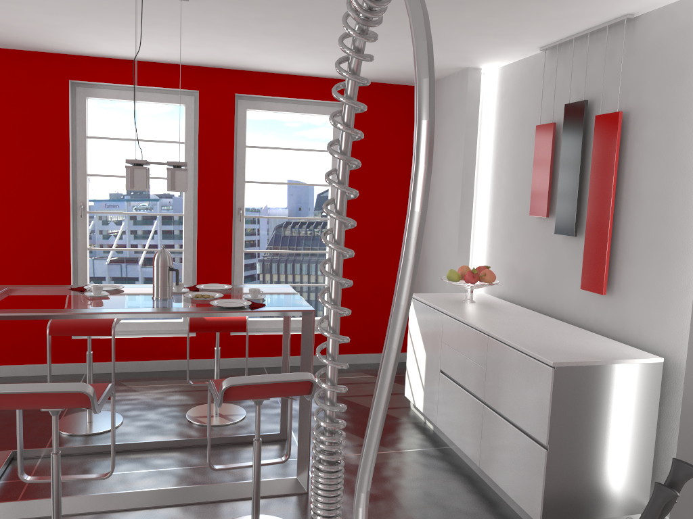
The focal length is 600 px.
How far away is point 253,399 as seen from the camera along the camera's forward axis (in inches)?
98.8

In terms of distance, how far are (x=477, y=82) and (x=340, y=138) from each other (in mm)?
4382

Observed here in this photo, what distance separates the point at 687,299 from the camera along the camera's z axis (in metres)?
2.84

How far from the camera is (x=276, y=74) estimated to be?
17.0 feet

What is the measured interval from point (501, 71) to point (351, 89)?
436 centimetres

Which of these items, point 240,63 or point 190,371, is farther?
point 190,371

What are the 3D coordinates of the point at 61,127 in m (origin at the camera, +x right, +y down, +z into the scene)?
(-2.27, -1.06, 4.79)

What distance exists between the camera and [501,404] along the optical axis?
3.16m

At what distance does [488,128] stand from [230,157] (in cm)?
216

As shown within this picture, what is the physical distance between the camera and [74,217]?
16.4 feet

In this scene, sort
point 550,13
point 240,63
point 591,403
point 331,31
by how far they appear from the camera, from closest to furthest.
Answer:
point 591,403 → point 550,13 → point 331,31 → point 240,63

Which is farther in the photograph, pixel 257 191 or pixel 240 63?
pixel 257 191

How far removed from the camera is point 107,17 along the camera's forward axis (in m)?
3.64

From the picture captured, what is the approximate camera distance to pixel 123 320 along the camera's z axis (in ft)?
17.1

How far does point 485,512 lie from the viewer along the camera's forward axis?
3088 mm

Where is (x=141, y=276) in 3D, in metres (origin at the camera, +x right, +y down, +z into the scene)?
(-1.78, 0.15, 5.20)

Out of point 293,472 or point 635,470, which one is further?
point 293,472

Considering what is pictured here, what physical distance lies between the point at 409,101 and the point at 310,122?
3.05ft

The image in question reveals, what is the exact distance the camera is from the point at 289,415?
2903mm

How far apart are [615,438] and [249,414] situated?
8.04 feet

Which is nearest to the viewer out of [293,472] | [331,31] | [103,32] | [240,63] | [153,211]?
[293,472]

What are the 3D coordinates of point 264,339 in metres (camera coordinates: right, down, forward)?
(-0.74, 0.72, 5.42)

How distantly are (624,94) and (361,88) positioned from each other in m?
2.60
